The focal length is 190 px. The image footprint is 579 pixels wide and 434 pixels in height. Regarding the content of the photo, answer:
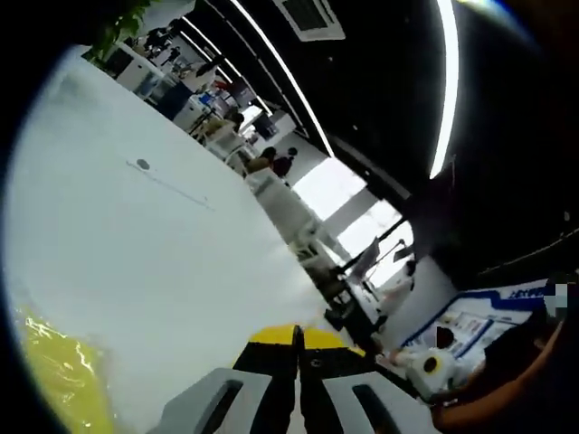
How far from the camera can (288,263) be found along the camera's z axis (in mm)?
704

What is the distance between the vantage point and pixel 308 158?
18.903 feet

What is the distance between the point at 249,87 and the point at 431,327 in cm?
570.4

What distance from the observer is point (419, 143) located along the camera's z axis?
7.821 ft

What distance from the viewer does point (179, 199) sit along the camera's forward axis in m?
0.368

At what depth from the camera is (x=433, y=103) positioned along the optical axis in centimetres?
148.7

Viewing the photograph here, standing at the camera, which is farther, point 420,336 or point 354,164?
point 354,164

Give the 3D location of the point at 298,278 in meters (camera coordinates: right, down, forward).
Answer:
(-0.005, 0.155, 0.679)

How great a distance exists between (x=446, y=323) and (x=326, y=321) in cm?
356.1

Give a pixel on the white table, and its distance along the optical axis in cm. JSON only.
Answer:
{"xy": [163, 244], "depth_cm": 24.4}

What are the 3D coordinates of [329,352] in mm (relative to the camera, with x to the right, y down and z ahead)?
(14, 53, 75)

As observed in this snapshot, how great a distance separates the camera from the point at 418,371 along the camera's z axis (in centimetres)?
18.2

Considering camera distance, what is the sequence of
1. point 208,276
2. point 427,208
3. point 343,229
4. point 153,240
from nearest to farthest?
1. point 153,240
2. point 208,276
3. point 427,208
4. point 343,229

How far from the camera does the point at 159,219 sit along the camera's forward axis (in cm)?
26.8

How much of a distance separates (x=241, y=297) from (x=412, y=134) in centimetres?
328.2

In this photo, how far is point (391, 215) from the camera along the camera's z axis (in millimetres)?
4651

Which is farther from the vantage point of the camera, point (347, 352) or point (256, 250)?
point (256, 250)

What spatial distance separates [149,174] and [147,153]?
0.336 feet
